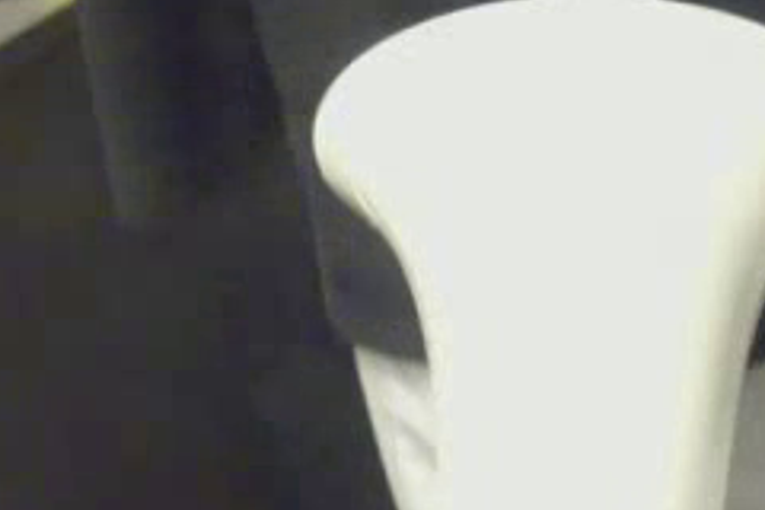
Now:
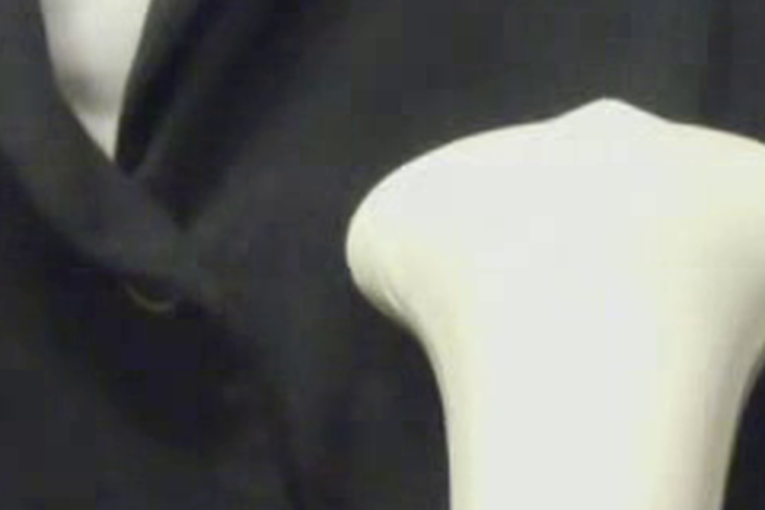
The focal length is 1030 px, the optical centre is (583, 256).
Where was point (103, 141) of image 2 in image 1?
out of view
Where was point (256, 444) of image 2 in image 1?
out of view
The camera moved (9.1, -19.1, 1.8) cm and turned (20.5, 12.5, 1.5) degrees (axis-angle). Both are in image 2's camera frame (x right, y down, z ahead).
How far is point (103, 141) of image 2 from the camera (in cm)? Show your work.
Match in image 1: out of view, so can't triangulate
Depth: about 23.5 cm
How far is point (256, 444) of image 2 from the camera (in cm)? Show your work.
Match in image 1: out of view, so can't triangulate
Depth: about 24.3 cm
